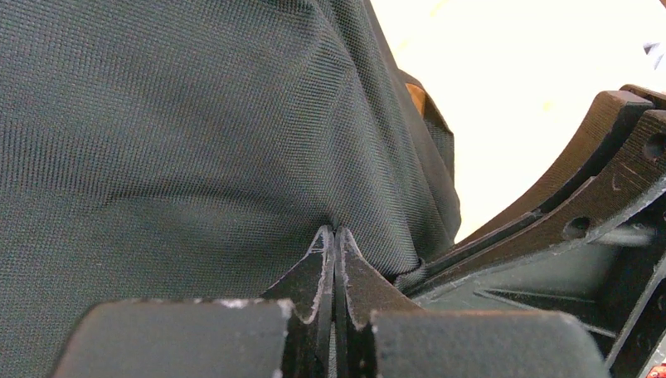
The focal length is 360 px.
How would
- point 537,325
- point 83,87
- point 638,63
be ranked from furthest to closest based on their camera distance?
point 638,63 > point 83,87 > point 537,325

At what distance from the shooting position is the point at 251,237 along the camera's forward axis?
0.14 metres

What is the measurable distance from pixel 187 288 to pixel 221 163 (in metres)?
0.05

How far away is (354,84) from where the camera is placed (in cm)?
14.0

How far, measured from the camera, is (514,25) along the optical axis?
300 mm

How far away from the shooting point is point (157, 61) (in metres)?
0.12

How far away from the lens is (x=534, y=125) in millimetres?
316

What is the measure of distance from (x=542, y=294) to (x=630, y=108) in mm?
73

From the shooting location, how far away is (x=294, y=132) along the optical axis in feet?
0.44

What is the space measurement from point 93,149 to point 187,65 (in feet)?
0.14

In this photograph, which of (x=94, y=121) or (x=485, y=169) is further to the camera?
(x=485, y=169)

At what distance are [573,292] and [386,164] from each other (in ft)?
0.29

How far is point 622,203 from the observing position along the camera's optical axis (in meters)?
0.11

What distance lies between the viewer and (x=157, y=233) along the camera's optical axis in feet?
0.44

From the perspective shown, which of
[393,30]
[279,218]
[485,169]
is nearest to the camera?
[279,218]

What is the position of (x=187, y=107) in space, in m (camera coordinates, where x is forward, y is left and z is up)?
(0.123, 0.050, 0.028)

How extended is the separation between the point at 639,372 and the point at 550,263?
4.4cm

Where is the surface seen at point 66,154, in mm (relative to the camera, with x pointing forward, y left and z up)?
(116, 86, 11)

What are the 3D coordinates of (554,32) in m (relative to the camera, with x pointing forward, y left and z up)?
(0.321, -0.201, 0.142)

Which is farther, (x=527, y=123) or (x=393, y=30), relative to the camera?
(x=527, y=123)

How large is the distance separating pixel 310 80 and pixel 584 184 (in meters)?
0.10

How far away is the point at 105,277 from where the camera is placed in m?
0.13

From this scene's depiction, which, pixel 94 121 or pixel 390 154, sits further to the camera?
pixel 390 154
